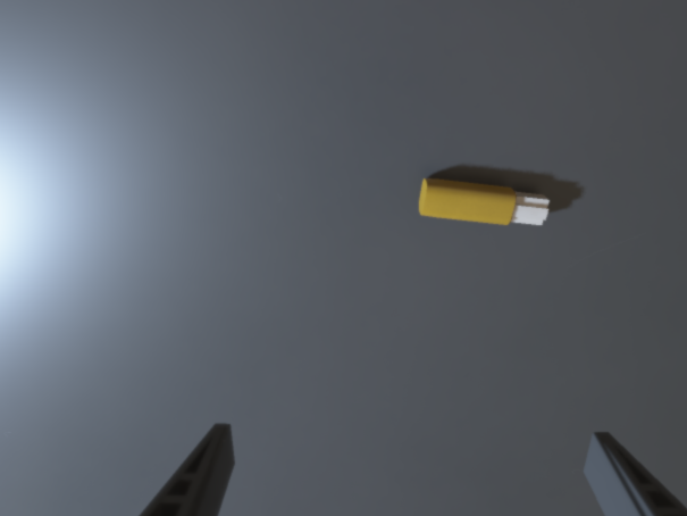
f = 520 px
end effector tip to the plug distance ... 119 millimetres.
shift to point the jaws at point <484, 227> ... Right by 42 millimetres, then up by 16 millimetres.
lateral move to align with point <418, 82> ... Right by 8 millimetres.
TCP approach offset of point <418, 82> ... 119 millimetres.
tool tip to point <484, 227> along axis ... 124 millimetres.
